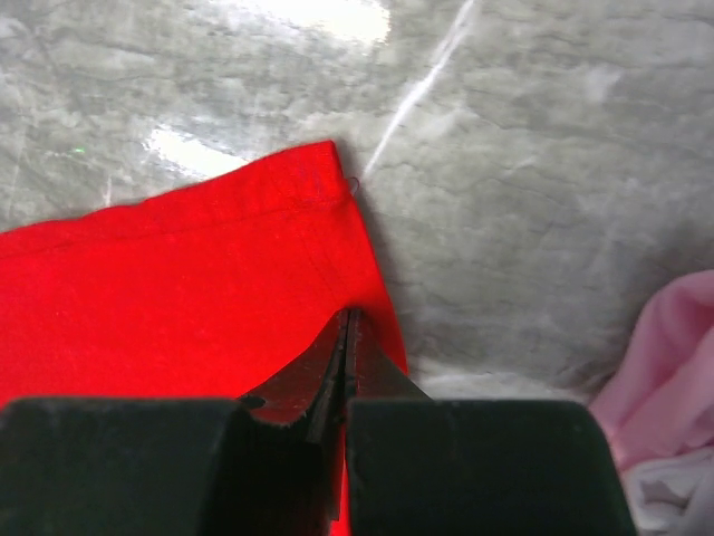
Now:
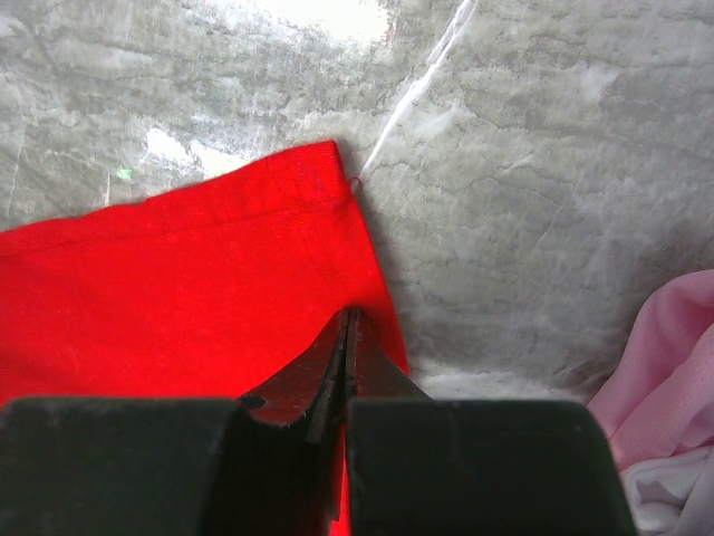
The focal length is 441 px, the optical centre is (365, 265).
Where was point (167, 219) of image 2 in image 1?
[169, 220]
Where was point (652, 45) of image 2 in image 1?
[655, 46]
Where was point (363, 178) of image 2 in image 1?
[365, 178]
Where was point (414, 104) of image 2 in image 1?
[417, 105]
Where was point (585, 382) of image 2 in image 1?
[587, 382]
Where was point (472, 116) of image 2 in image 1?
[475, 117]
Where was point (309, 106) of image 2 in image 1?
[312, 107]
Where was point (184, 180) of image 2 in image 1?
[186, 181]
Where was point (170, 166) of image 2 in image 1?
[171, 167]
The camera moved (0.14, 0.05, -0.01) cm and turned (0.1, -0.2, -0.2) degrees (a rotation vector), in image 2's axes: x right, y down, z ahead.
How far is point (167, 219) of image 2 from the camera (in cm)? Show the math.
In image 1: (169, 220)
Lens distortion: small
With the camera's turn undone = (169, 220) rotated by (-0.1, 0.2, 0.2) degrees = (171, 220)
Parallax in x = 171 - 167 = 4 px, too small to triangulate
Depth by eye: about 15.3 cm
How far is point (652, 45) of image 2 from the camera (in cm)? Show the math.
In image 1: (655, 46)
Lens distortion: small
With the camera's turn undone = (655, 46) rotated by (-0.1, 0.2, 0.2) degrees = (658, 47)
Parallax in x = 658 - 652 = 6 px, too small to triangulate
Depth by eye: about 9.8 cm
